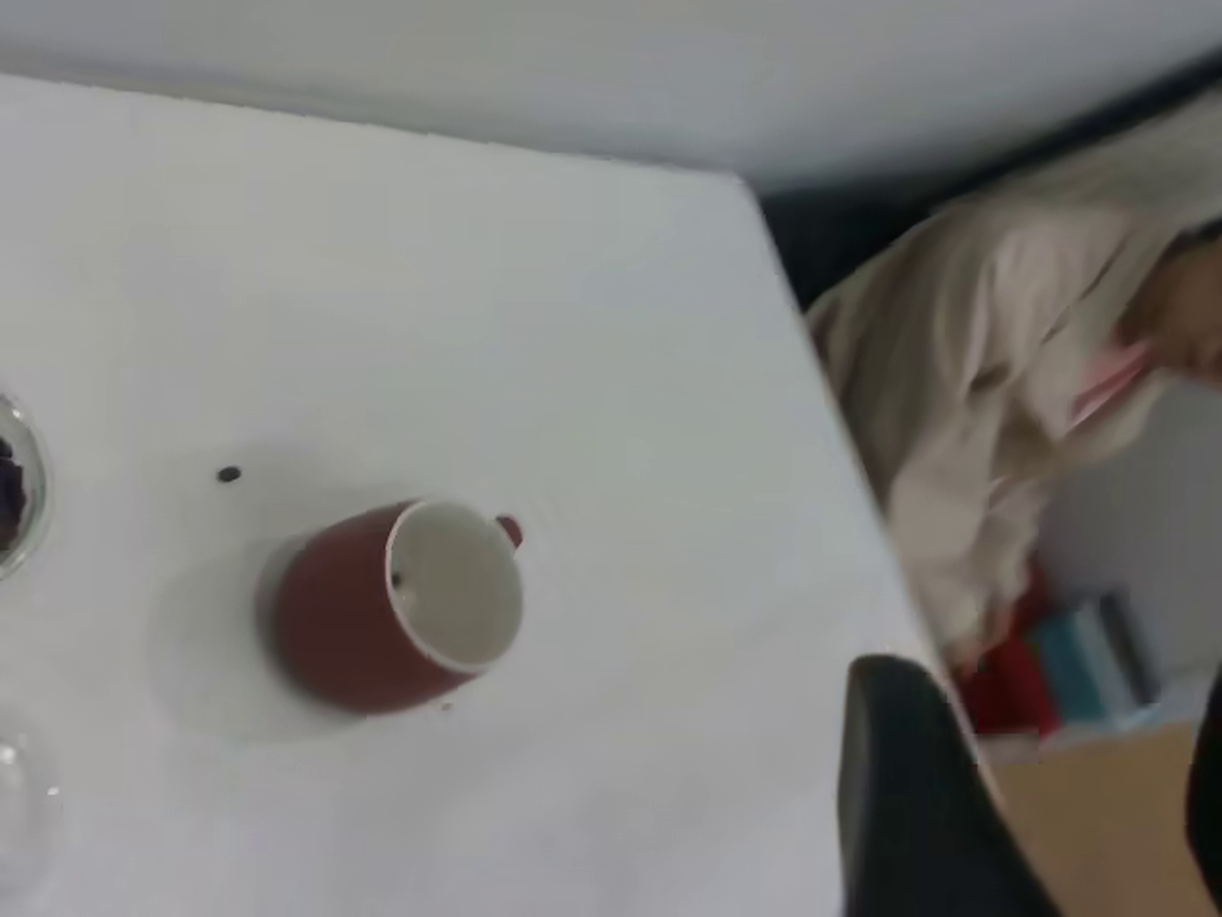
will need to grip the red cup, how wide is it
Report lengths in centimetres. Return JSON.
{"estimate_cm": 10.6}
